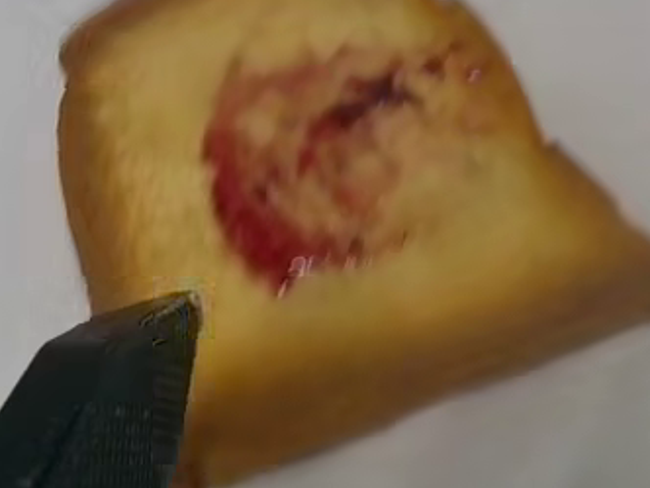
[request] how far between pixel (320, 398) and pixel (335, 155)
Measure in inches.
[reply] 2 inches
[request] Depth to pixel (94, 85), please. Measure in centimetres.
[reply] 19 centimetres
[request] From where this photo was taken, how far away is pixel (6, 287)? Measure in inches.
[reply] 7 inches
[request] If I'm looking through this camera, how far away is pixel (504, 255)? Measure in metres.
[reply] 0.15 metres
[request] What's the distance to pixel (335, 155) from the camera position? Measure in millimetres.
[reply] 171 millimetres
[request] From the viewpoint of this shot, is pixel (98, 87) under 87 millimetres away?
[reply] no
